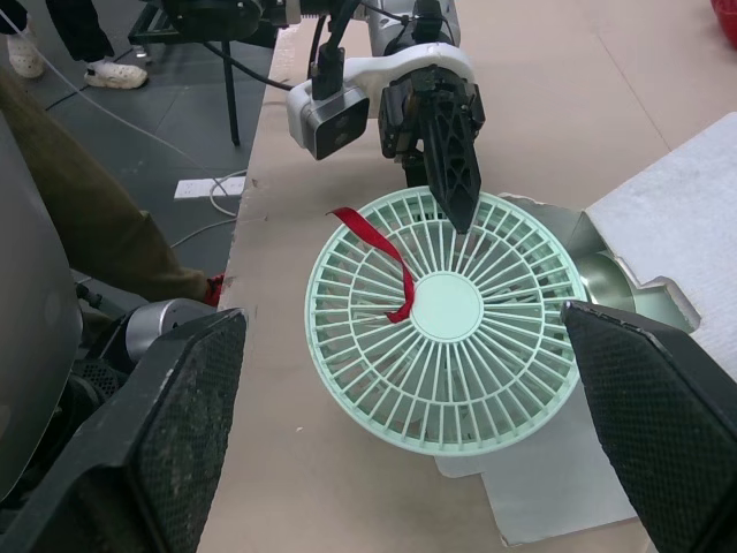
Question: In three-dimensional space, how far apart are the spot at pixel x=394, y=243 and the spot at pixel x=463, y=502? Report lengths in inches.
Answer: 5.6 inches

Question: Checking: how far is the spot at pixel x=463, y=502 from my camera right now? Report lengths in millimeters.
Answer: 238 millimeters

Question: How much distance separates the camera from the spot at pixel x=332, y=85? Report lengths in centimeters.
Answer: 26.8 centimeters

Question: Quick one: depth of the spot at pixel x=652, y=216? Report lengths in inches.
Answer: 8.1 inches

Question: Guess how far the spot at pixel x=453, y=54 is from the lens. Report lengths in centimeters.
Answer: 26.6 centimeters

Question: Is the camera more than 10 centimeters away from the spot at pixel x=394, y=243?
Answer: yep

